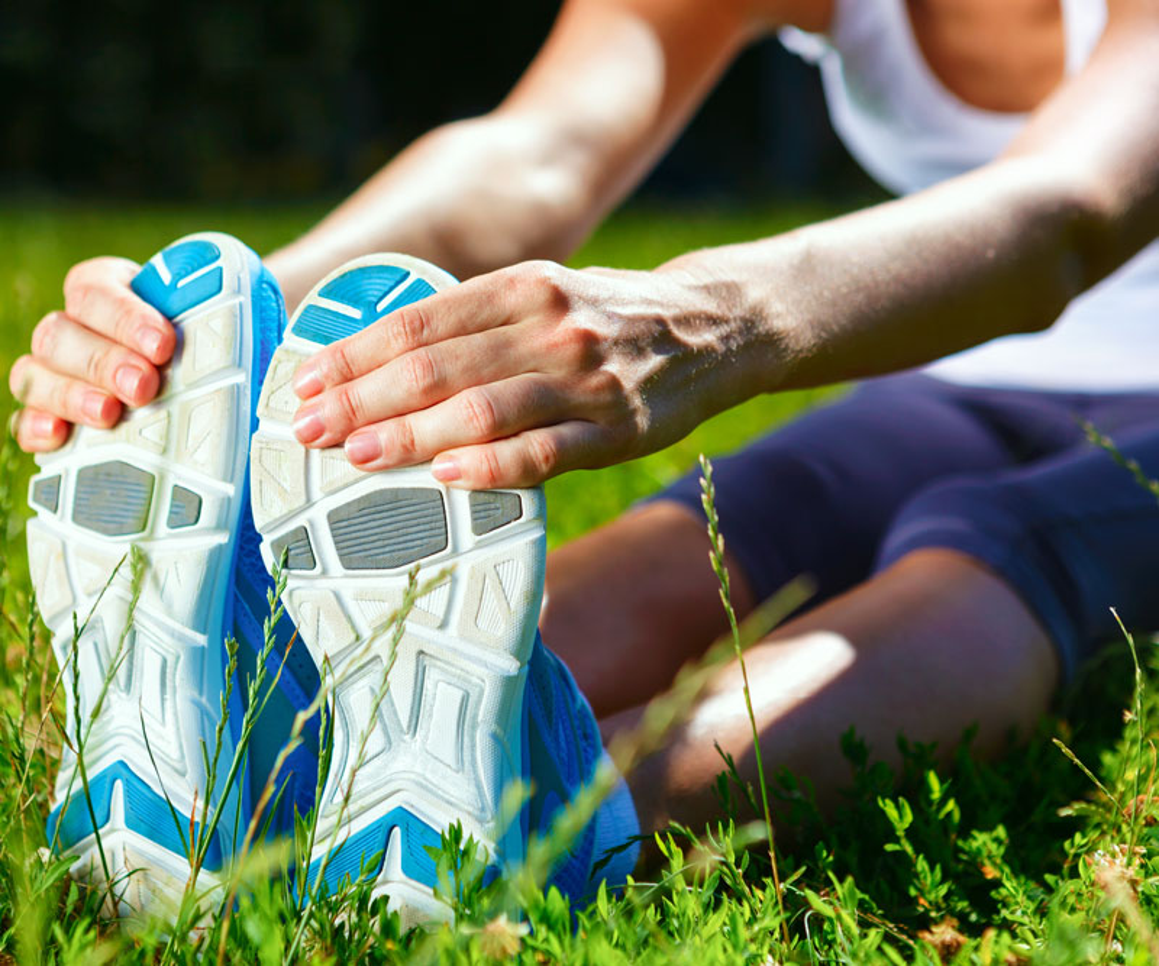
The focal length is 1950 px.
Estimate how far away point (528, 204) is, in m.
1.051
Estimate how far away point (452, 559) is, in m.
0.705
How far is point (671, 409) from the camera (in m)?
0.733
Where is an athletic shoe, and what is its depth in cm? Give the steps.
Location: (178, 587)
Opposite edges: (120, 911), (196, 239)
Size in pixels = sqrt((196 - 120)^2 + (911 - 239)^2) = 676 px
Real size: about 26.0 cm
Distance = focal length * real size / size in pixels = 1950 * 26.0 / 676 = 75.0 cm
